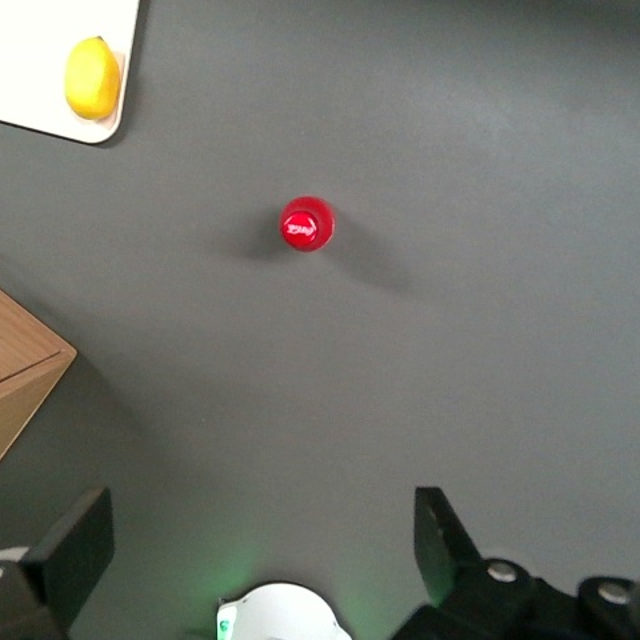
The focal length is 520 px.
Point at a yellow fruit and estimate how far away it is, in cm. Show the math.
Location: (92, 74)
Edges: (92, 38), (92, 119)
Apparent size = 119 - 38 = 81 px
True size ≈ 8.0 cm
Distance = focal length * true size / apparent size = 520 * 8.0 / 81 = 51.4 cm
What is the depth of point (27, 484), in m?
0.699
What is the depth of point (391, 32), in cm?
53.8
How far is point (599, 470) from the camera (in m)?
0.630
